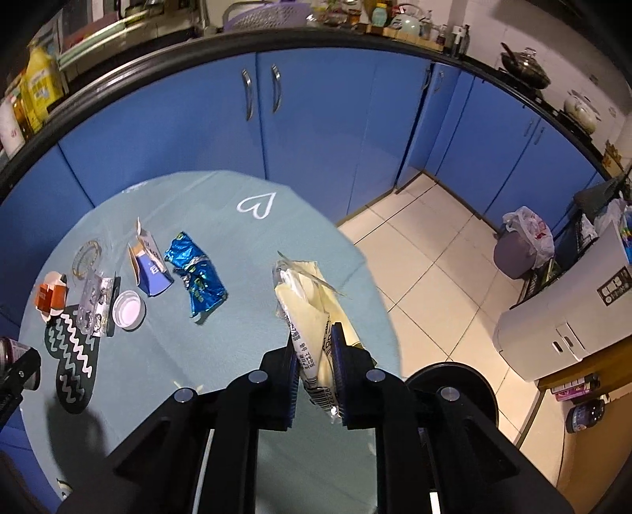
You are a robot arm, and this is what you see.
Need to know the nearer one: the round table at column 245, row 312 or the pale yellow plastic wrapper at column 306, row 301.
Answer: The pale yellow plastic wrapper.
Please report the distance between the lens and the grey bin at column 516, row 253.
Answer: 85.4 cm.
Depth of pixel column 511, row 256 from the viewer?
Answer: 88.6 cm.
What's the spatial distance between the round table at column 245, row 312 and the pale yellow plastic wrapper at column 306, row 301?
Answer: 11.2 cm.
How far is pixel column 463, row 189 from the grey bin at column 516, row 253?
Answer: 48.7 cm.
